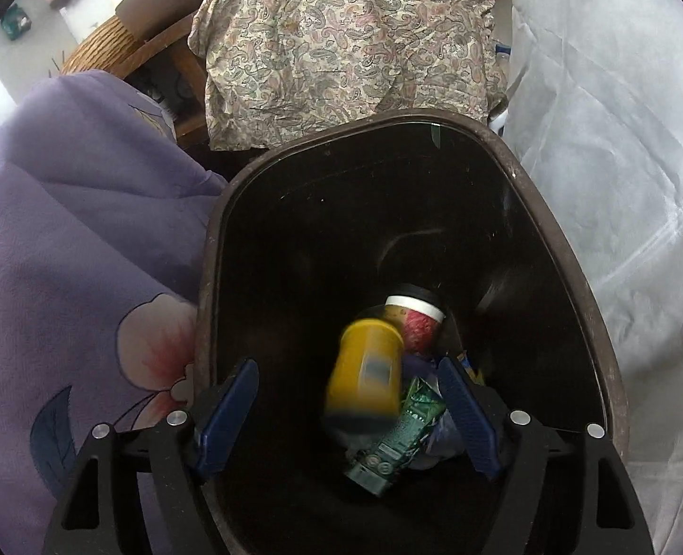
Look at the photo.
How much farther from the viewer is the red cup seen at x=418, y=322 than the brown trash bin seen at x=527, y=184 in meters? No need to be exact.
0.21 meters.
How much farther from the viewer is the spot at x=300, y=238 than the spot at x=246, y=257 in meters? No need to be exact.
0.07 meters.
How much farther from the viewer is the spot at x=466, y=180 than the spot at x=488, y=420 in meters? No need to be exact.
0.13 meters.
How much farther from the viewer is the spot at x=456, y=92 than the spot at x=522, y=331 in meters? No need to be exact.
0.28 meters.
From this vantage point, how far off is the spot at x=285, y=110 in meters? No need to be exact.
0.51 meters.
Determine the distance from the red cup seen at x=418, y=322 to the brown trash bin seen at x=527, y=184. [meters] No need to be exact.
0.24 meters.
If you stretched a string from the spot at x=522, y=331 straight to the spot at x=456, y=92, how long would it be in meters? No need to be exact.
0.50 meters.
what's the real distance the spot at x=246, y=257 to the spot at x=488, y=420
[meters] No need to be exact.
0.19 meters.
